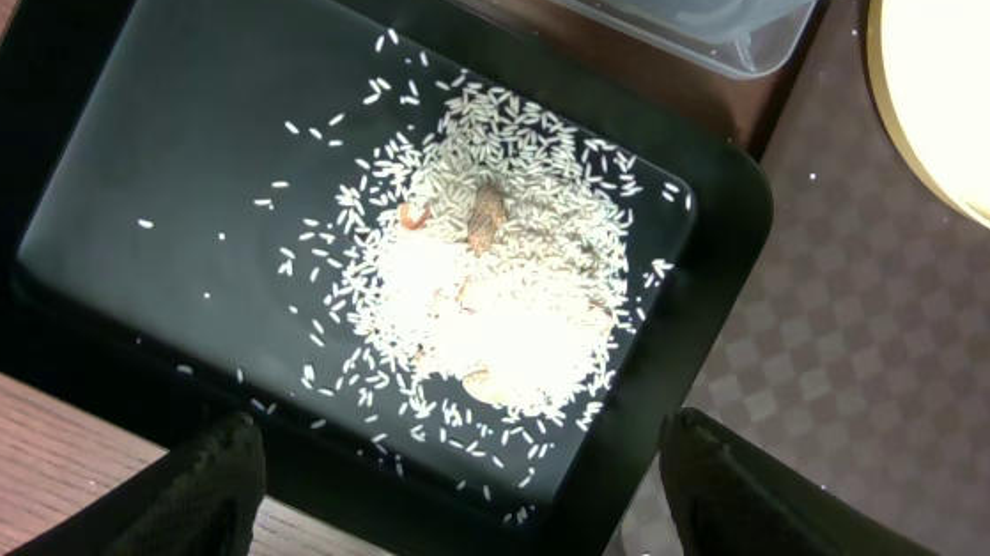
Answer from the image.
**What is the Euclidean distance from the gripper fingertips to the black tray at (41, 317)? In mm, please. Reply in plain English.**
approx 221 millimeters

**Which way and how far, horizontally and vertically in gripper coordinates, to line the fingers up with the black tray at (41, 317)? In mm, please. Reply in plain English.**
It's 171 millimeters to the left and 61 millimeters down.

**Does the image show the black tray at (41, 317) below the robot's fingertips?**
No.

